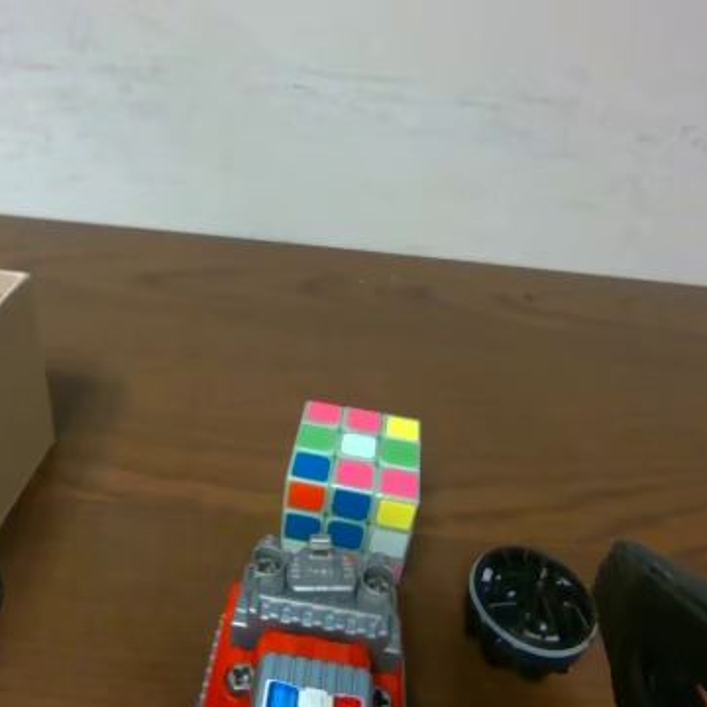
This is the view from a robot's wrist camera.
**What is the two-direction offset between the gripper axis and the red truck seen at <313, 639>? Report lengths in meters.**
right by 0.006, down by 0.088

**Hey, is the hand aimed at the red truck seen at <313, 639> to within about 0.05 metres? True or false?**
false

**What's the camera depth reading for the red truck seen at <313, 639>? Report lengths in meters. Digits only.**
0.193

